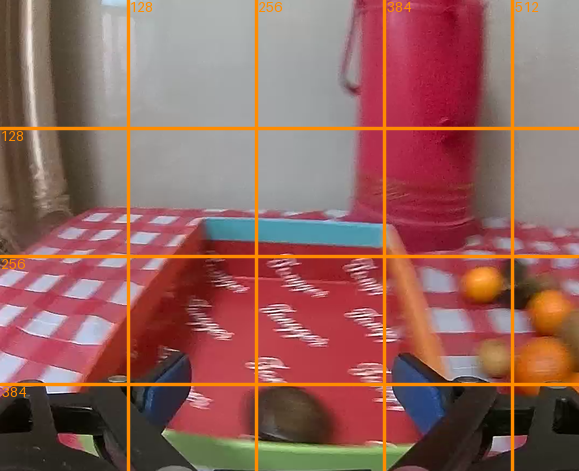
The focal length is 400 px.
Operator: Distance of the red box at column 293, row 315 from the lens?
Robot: 0.315 m or so.
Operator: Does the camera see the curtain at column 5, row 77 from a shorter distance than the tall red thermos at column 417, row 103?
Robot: no
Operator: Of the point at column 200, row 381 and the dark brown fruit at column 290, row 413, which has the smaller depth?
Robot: The nearer one is the dark brown fruit at column 290, row 413.
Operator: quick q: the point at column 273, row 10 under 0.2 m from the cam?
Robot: no
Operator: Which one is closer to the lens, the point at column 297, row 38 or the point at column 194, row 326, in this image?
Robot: That would be the point at column 194, row 326.
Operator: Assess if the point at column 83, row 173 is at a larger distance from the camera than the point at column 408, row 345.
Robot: yes
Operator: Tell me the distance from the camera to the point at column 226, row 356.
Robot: Close to 0.267 m.
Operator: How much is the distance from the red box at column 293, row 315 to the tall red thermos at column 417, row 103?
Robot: roughly 0.238 m
